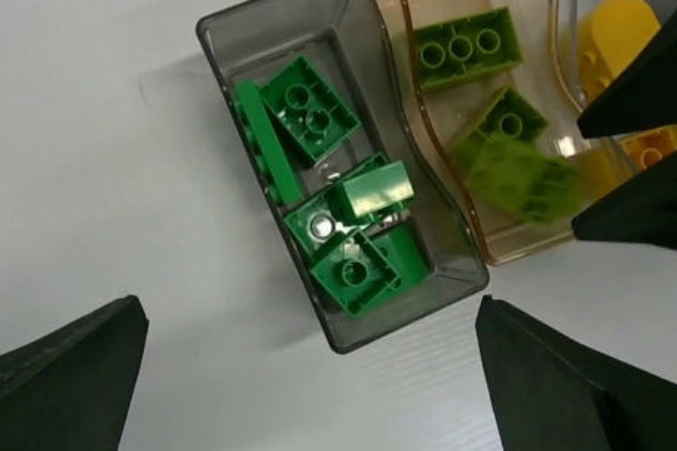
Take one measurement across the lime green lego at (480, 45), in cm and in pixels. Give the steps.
True size ≈ 5.4 cm
Edge pixels: (419, 61), (517, 37)
Size in pixels = √((517 - 419)² + (61 - 37)²) = 101 px
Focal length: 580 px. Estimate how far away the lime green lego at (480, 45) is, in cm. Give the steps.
Depth = focal length · true size / size in pixels = 580 · 5.4 / 101 = 31.0 cm
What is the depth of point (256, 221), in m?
0.316
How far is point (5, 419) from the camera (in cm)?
8.8
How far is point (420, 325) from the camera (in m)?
0.328
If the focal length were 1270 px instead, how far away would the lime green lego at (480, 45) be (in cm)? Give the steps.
Depth = focal length · true size / size in pixels = 1270 · 5.4 / 101 = 67.9 cm
